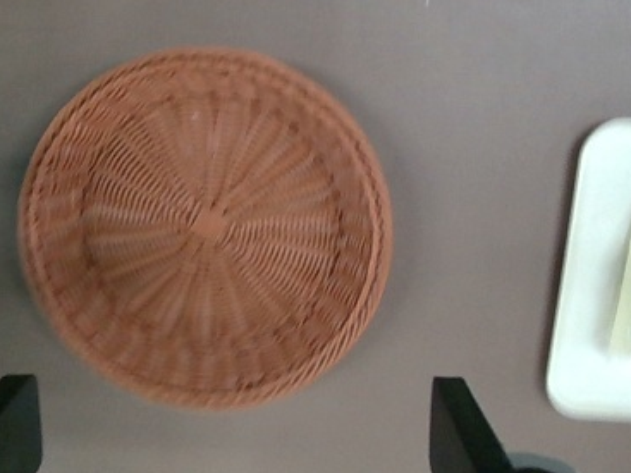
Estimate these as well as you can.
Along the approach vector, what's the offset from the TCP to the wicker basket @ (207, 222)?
39.8 cm
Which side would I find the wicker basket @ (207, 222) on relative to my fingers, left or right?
left
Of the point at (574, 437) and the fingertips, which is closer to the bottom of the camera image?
the point at (574, 437)
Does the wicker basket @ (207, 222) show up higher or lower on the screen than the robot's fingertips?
higher
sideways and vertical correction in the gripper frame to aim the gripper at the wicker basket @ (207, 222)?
5.6 cm left; 5.7 cm down
